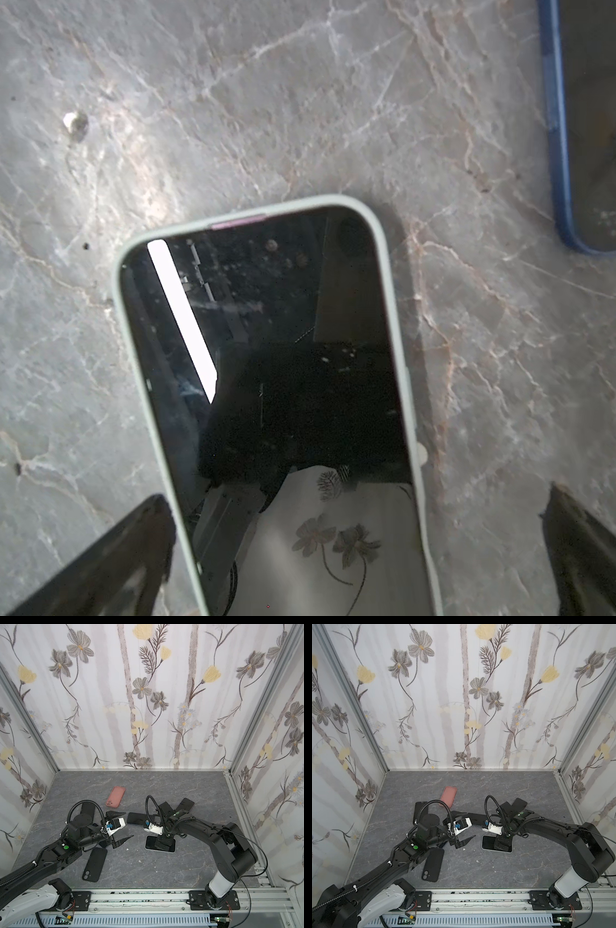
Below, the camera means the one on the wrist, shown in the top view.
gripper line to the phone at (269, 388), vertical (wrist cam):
Up by 0.019 m
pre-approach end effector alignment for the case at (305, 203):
Left by 0.011 m, up by 0.066 m
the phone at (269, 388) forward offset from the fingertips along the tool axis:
0.024 m
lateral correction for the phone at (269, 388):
Left by 0.023 m
